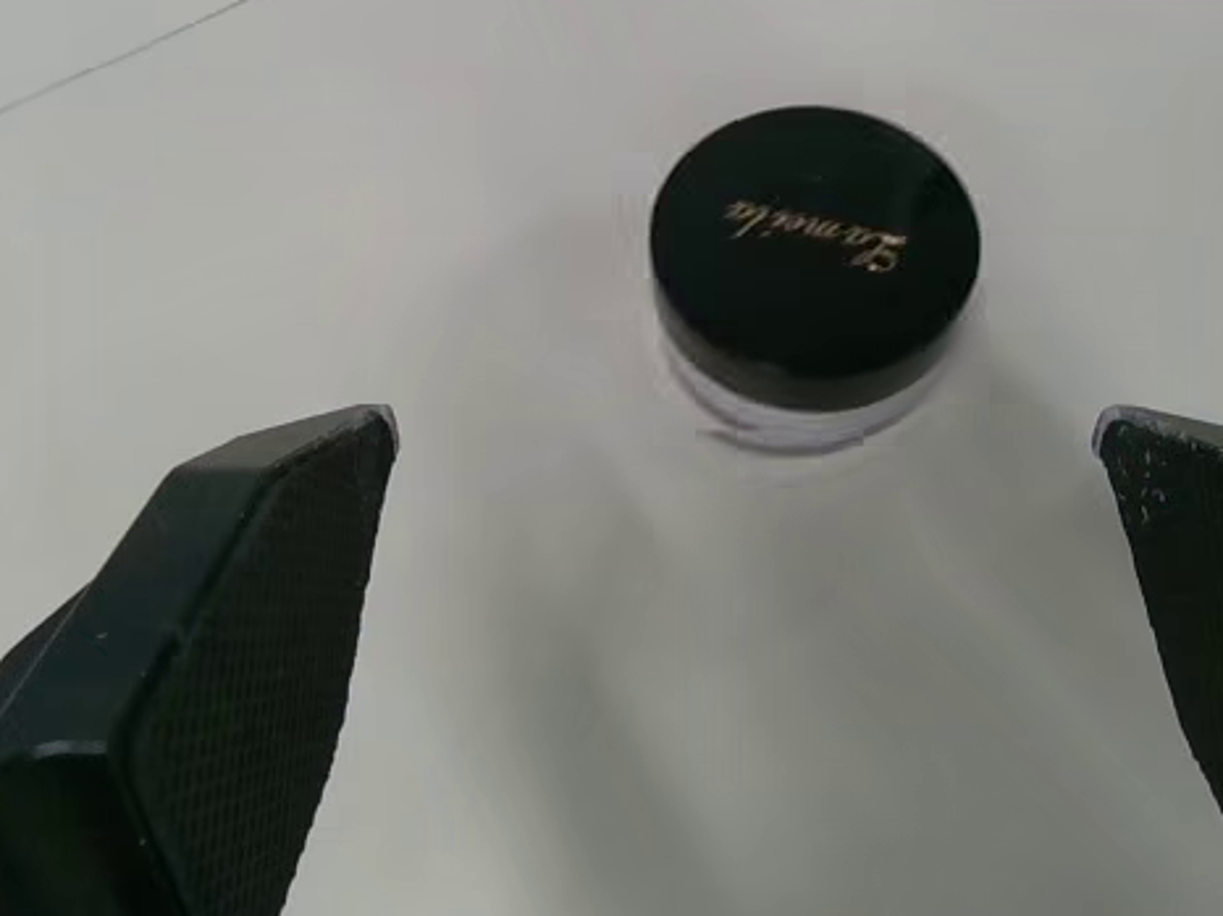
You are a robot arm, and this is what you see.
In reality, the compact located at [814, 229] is 4.8 cm wide.
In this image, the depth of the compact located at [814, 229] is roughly 16.0 cm.
